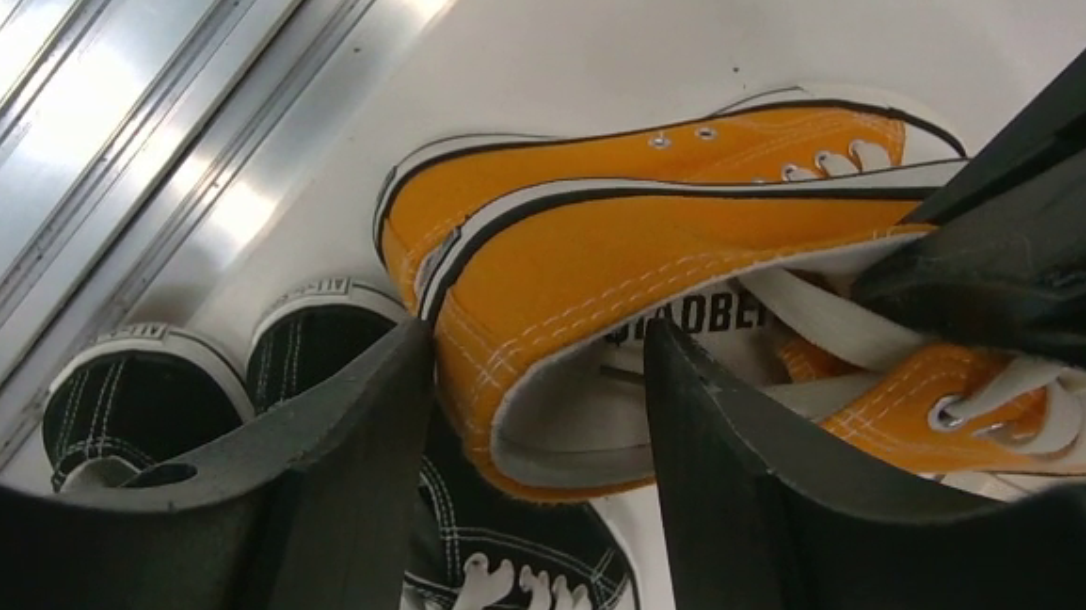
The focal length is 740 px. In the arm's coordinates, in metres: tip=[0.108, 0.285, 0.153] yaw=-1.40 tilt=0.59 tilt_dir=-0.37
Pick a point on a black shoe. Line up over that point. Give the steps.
Black shoe: pixel (151, 394)
Going straight down, the gripper lands at: (444, 194)
Error right in the picture ≈ -0.095 m
Error up in the picture ≈ -0.065 m
Picture right, in the arm's axes = (cos(yaw), sin(yaw)) = (cos(-1.40), sin(-1.40)) = (0.170, -0.985)
Picture up, in the arm's axes = (-sin(yaw), cos(yaw)) = (0.985, 0.170)
Move = error right × picture right + error up × picture up = -0.095 × (0.170, -0.985) + (-0.065) × (0.985, 0.170) = (-0.080, 0.083) m
New position = tip + move = (0.108, 0.285) + (-0.080, 0.083) = (0.028, 0.368) m
Distance to move = √((-0.080)² + 0.083²) = 0.115 m
Lined up before the move (within 0.02 m)? 0.115 ≥ 0.02, so no
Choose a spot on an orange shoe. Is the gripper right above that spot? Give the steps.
Orange shoe: pixel (791, 132)
Going straight down, the gripper lands at: (444, 194)
Error right in the picture ≈ 0.134 m
Error up in the picture ≈ 0.007 m
Picture right, in the arm's axes = (cos(yaw), sin(yaw)) = (cos(-1.40), sin(-1.40)) = (0.170, -0.985)
Picture up, in the arm's axes = (-sin(yaw), cos(yaw)) = (0.985, 0.170)
Move = error right × picture right + error up × picture up = 0.134 × (0.170, -0.985) + 0.007 × (0.985, 0.170) = (0.030, -0.131) m
New position = tip + move = (0.108, 0.285) + (0.030, -0.131) = (0.138, 0.154) m
Distance to move = √(0.030² + (-0.131)²) = 0.134 m
Lined up (within 0.02 m)? 0.134 ≥ 0.02, so no
